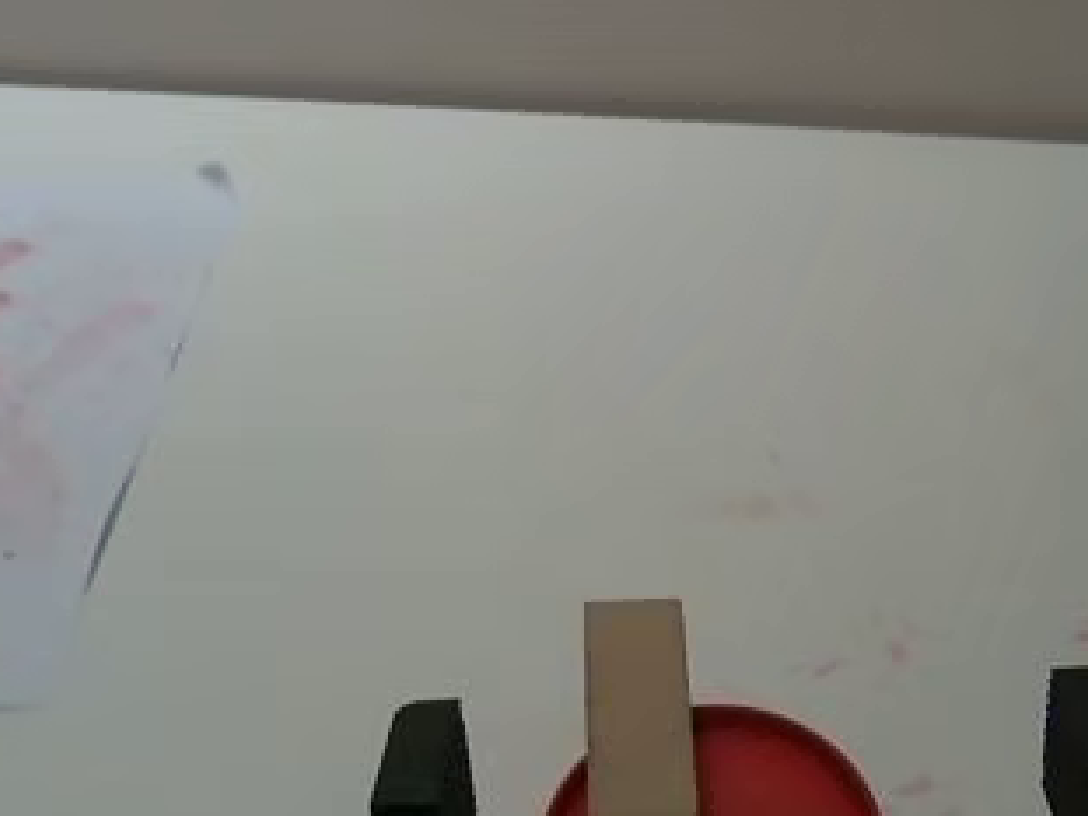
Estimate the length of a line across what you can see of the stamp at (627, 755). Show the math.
Real size ~ 2.0 cm
Opposite edges: (585, 757), (693, 752)
Apparent size = sqrt((693 - 585)**2 + (757 - 752)**2) = 108 px
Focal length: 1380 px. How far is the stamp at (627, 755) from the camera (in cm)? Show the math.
Distance from the camera = focal length * real size / apparent size = 1380 * 2.0 / 108 = 25.6 cm
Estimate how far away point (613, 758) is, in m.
0.260
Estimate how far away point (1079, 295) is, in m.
0.396
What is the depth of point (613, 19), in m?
0.453
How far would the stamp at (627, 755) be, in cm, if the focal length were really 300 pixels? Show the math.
Distance from the camera = focal length * real size / apparent size = 300 * 2.0 / 108 = 5.6 cm
